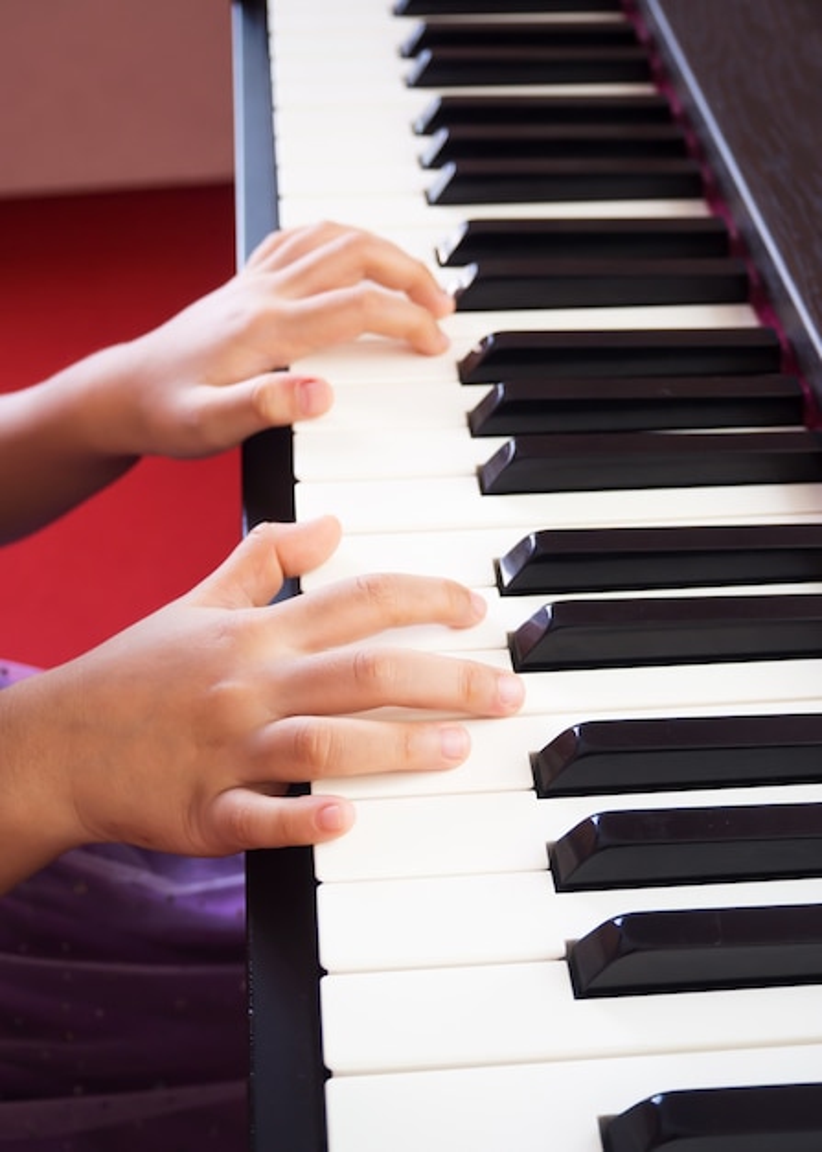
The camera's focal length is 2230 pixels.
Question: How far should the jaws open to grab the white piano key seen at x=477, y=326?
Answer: around 0.026m

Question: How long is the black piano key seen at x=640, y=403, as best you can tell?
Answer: around 0.092m

